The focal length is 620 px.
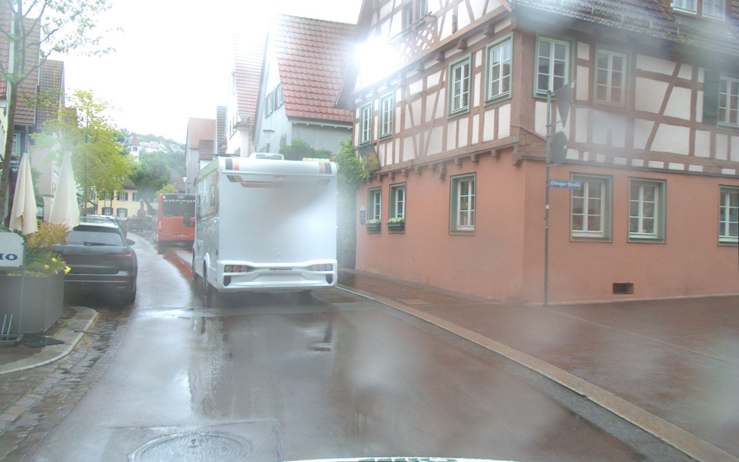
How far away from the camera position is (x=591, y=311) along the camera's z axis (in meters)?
11.0

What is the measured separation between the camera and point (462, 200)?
47.9ft

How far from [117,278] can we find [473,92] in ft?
26.7

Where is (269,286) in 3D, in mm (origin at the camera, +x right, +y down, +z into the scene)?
(-1875, 1002, 10990)

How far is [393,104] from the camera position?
1751 cm

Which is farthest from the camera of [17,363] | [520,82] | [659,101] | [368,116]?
[368,116]

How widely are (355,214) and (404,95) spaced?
192 inches

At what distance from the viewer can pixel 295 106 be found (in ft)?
90.2

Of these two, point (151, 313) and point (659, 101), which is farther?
point (659, 101)

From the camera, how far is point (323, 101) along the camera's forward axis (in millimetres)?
28146

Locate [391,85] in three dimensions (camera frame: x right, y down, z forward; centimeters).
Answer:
(45, -382, 1756)

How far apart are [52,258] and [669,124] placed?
12238 millimetres

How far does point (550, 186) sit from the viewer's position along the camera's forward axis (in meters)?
11.7

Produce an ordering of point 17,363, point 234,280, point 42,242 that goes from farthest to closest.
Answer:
1. point 234,280
2. point 42,242
3. point 17,363

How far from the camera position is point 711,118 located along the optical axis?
14029 millimetres

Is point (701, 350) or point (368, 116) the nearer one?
point (701, 350)

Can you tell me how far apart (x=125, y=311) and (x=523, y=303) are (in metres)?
7.25

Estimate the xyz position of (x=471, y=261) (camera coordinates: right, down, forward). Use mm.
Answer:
(2130, 718, 13835)

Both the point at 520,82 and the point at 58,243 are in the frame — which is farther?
the point at 520,82

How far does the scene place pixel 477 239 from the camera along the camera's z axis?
44.9 feet

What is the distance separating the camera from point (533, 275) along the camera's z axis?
39.6 ft

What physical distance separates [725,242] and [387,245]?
8.58m

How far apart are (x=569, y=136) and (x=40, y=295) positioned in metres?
9.69
